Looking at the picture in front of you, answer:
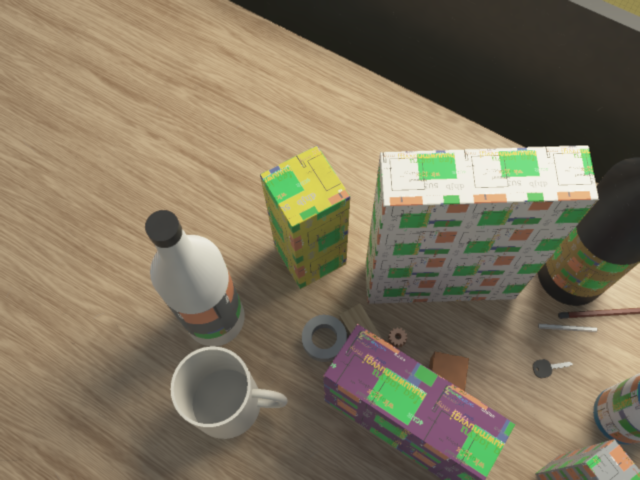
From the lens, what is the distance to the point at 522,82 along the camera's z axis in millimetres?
998

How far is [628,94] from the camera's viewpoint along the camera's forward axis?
0.91 m

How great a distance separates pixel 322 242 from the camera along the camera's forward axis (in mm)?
798

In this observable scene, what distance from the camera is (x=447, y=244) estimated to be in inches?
27.90

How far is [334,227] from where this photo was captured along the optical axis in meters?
0.78

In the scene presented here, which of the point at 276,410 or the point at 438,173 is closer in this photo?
the point at 438,173

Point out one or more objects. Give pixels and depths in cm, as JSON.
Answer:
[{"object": "mug", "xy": [219, 393], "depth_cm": 85.4}, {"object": "box", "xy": [472, 220], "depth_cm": 65.3}]

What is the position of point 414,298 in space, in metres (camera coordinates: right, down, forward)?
(0.119, 0.074, 0.881)

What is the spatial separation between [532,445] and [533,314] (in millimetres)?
162

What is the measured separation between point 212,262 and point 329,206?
0.13 m

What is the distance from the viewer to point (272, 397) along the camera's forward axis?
761mm

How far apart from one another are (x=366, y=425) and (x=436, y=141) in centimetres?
40.8

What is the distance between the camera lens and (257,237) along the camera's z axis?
93.4 cm

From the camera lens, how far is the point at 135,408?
33.58 inches

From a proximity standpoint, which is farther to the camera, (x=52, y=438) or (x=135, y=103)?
(x=135, y=103)

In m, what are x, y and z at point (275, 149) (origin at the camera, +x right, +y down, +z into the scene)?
(-0.062, -0.127, 0.983)

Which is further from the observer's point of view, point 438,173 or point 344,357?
point 344,357

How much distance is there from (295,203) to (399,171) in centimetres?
13.6
